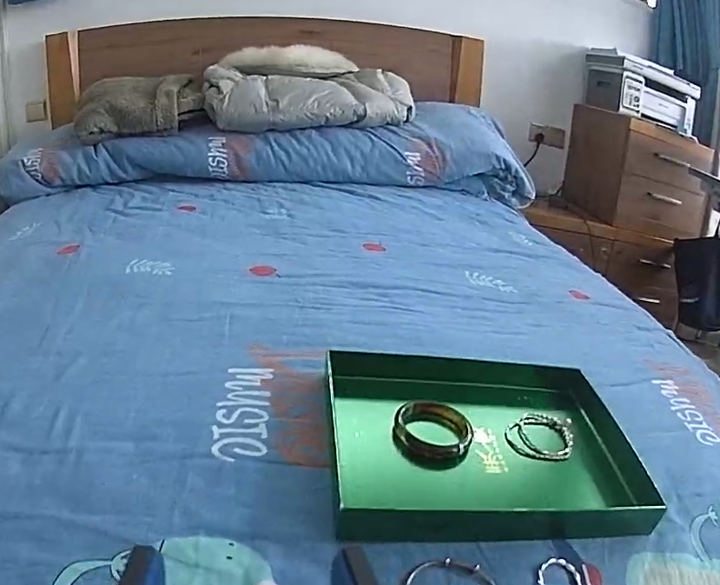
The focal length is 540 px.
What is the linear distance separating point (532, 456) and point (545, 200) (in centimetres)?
174.1

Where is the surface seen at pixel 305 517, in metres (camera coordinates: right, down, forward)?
(-0.039, 0.171, 0.380)

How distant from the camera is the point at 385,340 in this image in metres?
0.66

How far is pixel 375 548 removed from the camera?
362 millimetres

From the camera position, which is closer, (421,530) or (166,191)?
(421,530)

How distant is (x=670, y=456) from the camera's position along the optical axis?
0.51 metres

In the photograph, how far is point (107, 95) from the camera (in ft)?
4.41

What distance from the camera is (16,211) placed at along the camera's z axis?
1.18m

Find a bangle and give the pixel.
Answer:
[432, 432]

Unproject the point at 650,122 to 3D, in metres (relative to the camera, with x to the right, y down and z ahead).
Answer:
(1.119, -0.701, 1.756)

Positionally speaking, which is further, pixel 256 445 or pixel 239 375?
pixel 239 375

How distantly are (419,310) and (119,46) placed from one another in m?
1.57

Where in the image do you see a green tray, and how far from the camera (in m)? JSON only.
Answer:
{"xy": [630, 476], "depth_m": 0.455}

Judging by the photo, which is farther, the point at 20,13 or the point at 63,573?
the point at 20,13

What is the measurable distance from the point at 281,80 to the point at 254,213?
0.54 m

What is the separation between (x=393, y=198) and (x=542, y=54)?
118.0 cm

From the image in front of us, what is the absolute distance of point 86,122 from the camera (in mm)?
1292

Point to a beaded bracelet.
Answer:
(540, 436)

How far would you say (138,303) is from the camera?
692mm

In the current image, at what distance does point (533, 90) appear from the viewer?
6.669ft
